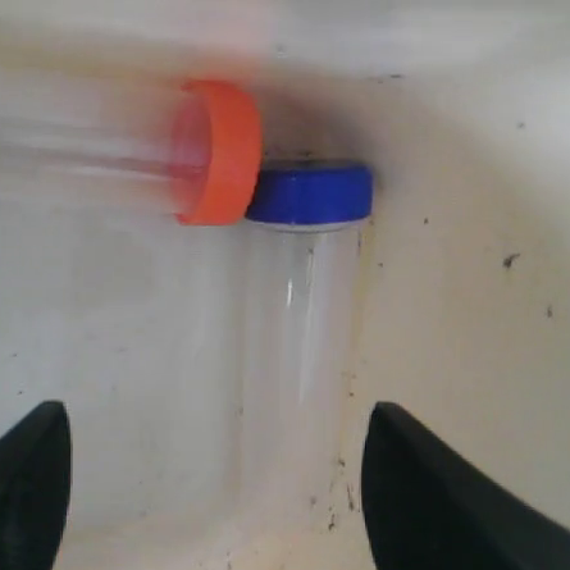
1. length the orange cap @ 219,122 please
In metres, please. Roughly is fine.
About 0.03 metres.
